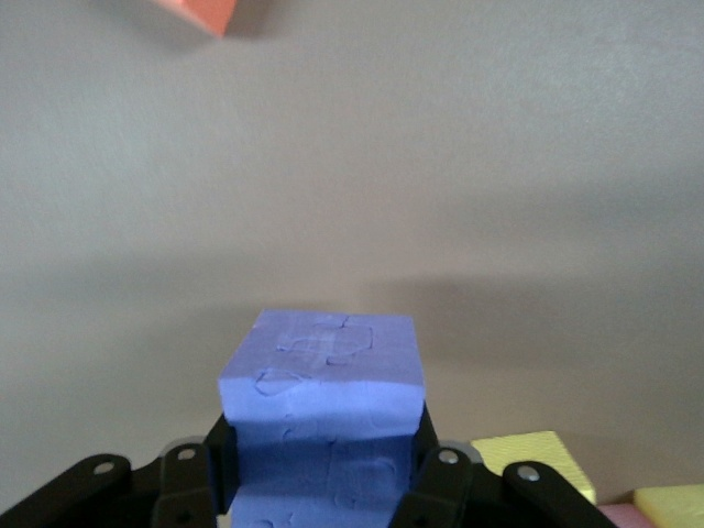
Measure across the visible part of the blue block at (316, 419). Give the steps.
Real size ≈ 5.9 cm
Edge pixels: (227, 419), (419, 419)
Size in the image = 419 - 227 = 192 px
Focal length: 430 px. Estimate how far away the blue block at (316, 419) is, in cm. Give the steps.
Distance from the camera = focal length · real size / size in the image = 430 · 5.9 / 192 = 13.2 cm
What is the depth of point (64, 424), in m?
0.318
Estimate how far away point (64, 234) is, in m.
0.284
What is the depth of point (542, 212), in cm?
27.1
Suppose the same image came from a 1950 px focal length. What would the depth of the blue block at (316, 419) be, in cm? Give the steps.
Distance from the camera = focal length · real size / size in the image = 1950 · 5.9 / 192 = 59.9 cm
